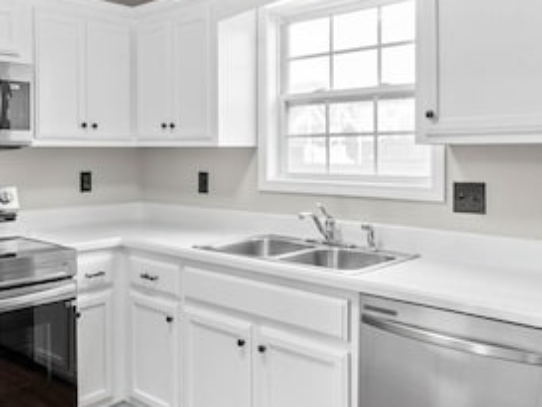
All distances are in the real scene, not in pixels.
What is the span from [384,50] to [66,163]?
73.8 inches

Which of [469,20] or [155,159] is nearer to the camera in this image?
[469,20]

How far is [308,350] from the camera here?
7.60 ft

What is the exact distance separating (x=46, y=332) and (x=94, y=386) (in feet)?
1.56

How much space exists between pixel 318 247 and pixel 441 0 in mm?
1199

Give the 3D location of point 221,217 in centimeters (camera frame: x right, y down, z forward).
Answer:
(-28, 7, 350)

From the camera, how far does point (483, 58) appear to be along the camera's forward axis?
216 centimetres

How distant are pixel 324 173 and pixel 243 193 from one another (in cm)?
50

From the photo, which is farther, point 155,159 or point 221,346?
point 155,159

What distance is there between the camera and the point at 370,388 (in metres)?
2.17

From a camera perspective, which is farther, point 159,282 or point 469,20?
point 159,282

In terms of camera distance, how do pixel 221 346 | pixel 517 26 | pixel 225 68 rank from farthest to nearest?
pixel 225 68, pixel 221 346, pixel 517 26

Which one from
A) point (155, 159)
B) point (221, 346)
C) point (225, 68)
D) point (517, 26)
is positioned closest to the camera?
point (517, 26)

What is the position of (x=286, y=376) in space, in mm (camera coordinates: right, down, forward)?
(49, 629, 2408)

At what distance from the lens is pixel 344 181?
3.02m

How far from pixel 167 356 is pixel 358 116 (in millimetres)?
1424

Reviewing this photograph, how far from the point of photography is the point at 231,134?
318cm

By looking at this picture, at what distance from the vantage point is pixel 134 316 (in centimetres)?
303

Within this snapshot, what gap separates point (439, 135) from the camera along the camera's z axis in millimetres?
2301

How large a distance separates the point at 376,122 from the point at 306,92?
42cm

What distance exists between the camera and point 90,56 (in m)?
3.27

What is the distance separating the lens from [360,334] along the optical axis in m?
2.18

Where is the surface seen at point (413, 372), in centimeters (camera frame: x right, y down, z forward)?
(43, 51, 206)
